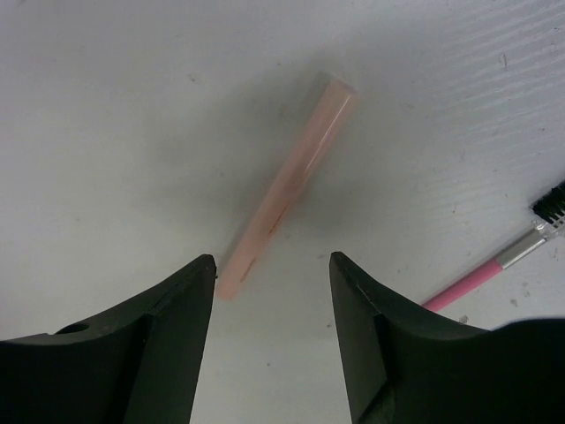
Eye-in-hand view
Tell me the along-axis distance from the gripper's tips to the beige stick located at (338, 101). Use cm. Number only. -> 4.2
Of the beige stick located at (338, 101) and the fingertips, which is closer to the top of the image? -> the beige stick located at (338, 101)
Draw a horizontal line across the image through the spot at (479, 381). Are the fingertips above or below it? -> above
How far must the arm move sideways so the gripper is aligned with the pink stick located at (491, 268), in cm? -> 9.8 right
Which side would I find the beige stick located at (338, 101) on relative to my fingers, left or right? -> right
